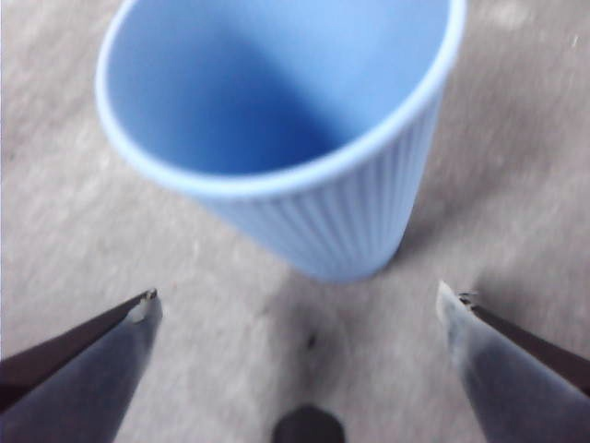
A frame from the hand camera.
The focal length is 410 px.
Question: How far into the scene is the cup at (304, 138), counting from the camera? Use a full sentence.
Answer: In this image, the depth of the cup at (304, 138) is roughly 171 millimeters.

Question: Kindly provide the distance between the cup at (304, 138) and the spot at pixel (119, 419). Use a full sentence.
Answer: The distance from the cup at (304, 138) to the spot at pixel (119, 419) is 116 millimeters.

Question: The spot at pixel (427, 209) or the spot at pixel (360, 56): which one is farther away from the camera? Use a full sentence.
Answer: As for the spot at pixel (427, 209) and the spot at pixel (360, 56), the farther away is the spot at pixel (427, 209).

